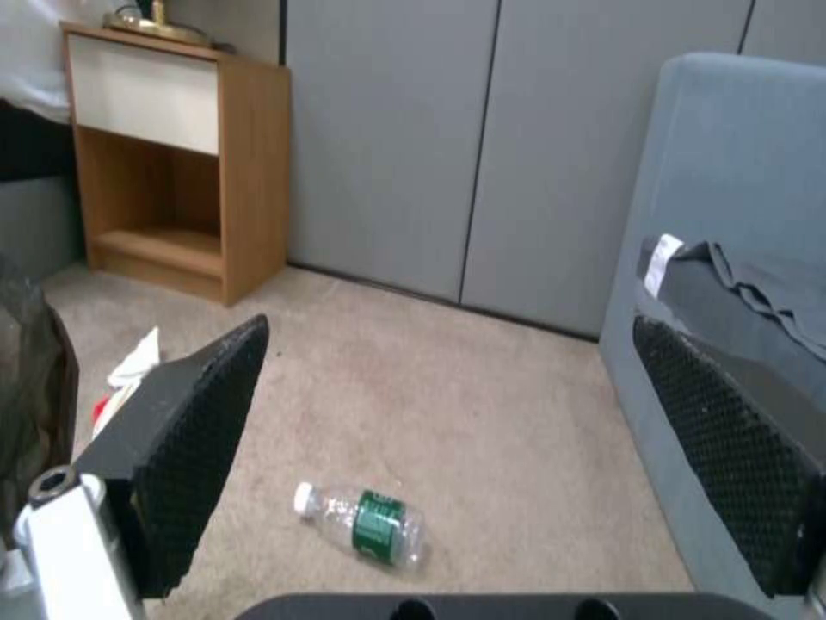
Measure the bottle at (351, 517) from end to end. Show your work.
Actual size ≈ 18.1 cm
Opposite edges: (294, 496), (423, 543)
Size in pixels = √((423 - 294)² + (543 - 496)²) = 137 px
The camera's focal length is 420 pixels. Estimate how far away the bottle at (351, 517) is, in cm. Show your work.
Depth = focal length × actual size / size in pixels = 420 × 18.1 / 137 = 55.5 cm
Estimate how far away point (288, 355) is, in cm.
87.5
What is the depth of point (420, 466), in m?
0.681
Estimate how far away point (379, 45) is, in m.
1.079
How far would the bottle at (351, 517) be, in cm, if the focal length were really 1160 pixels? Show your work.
Depth = focal length × actual size / size in pixels = 1160 × 18.1 / 137 = 153.3 cm
